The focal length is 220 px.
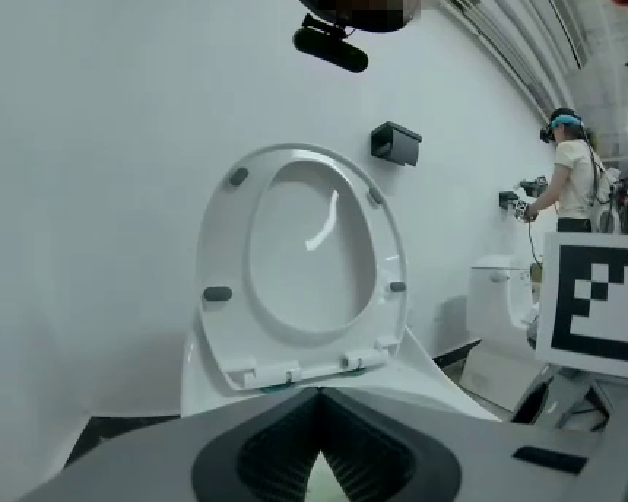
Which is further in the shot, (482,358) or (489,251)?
(489,251)

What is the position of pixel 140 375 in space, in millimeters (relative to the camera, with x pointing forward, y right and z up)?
(512, -537, -364)

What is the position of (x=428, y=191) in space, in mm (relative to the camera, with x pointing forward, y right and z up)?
(929, 517, 280)

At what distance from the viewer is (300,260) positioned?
0.373 m

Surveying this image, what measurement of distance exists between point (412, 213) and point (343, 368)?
0.758 m

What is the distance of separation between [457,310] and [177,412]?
1365 millimetres

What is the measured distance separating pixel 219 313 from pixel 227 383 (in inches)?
4.03

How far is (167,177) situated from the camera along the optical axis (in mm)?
555

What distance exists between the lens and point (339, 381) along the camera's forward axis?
1.073ft

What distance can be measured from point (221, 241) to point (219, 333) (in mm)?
129

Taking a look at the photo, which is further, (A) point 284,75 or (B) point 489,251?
(B) point 489,251

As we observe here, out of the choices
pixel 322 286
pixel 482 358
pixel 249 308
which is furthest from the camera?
pixel 482 358

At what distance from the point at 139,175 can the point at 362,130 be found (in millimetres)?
756

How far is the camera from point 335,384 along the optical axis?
1.052 ft

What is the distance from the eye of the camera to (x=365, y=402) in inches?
3.21

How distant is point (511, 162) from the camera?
4.303ft

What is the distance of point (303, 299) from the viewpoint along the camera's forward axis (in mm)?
354

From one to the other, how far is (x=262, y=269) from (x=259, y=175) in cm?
15.1

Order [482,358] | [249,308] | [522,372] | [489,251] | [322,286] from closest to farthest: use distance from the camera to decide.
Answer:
1. [249,308]
2. [322,286]
3. [522,372]
4. [482,358]
5. [489,251]

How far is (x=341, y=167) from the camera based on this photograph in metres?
0.421

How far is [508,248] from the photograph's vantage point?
4.239ft

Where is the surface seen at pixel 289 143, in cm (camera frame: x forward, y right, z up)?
(38.6, -4.4, 19.5)

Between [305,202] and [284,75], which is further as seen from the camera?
[284,75]
